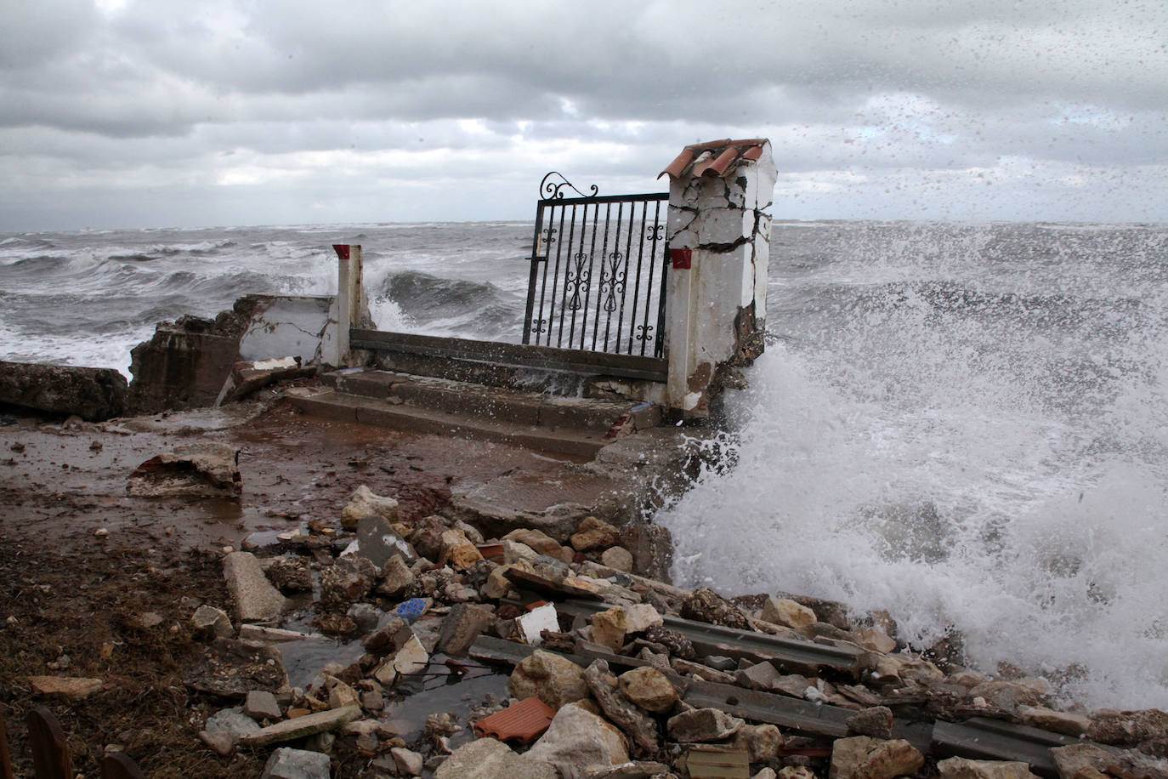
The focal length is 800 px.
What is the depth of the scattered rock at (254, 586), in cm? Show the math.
Opposite edges: (241, 551), (266, 622)
Real span ~ 33.4 cm
Apparent span = sqrt((266 - 241)**2 + (622 - 551)**2) = 75 px
Distance = focal length * real span / apparent span = 800 * 33.4 / 75 = 356.3 cm
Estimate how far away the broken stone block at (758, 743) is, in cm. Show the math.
Opposite edges: (733, 742), (783, 742)
Real span ~ 15.8 cm
Apparent span = 783 - 733 = 50 px
Distance = focal length * real span / apparent span = 800 * 15.8 / 50 = 252.8 cm
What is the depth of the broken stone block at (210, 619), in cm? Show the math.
Opposite edges: (192, 615), (234, 631)
Real span ~ 18.1 cm
Apparent span = sqrt((234 - 192)**2 + (631 - 615)**2) = 45 px
Distance = focal length * real span / apparent span = 800 * 18.1 / 45 = 321.8 cm
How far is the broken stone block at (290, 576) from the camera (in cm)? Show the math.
Opposite edges: (264, 573), (311, 573)
Real span ~ 21.6 cm
Apparent span = 311 - 264 = 47 px
Distance = focal length * real span / apparent span = 800 * 21.6 / 47 = 367.7 cm
